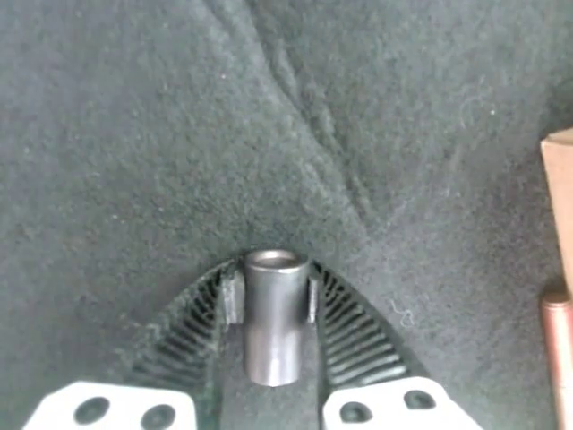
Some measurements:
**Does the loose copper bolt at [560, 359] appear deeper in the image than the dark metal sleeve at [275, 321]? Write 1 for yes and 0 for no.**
1

